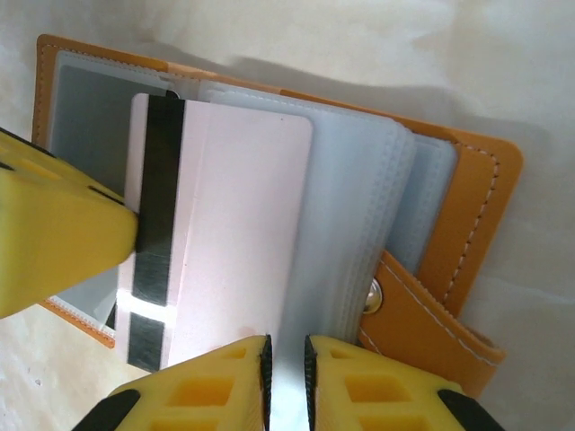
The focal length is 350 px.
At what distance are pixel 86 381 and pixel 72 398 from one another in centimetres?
1.8

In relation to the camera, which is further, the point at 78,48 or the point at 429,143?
the point at 78,48

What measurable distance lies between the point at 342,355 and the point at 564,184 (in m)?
0.058

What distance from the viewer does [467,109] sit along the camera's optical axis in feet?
0.253

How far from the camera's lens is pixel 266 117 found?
8.5cm

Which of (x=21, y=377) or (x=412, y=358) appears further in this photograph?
(x=21, y=377)

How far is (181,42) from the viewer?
11.4cm

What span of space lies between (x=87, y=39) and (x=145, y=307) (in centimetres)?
10.7

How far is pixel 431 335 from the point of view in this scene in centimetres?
7.2

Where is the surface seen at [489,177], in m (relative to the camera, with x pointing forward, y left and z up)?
(0.071, -0.041, 0.009)

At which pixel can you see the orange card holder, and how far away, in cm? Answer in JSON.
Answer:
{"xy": [467, 206], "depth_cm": 7.3}

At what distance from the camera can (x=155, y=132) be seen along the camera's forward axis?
0.324 feet

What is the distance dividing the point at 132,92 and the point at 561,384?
0.447ft

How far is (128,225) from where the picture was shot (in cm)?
10.4

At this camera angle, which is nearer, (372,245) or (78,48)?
(372,245)

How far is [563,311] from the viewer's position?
0.072 metres

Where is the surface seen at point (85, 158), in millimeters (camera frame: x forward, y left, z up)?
(124, 71, 22)

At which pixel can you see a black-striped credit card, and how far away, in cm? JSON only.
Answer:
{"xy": [225, 206], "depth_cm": 9.3}

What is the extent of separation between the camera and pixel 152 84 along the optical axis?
0.356 ft
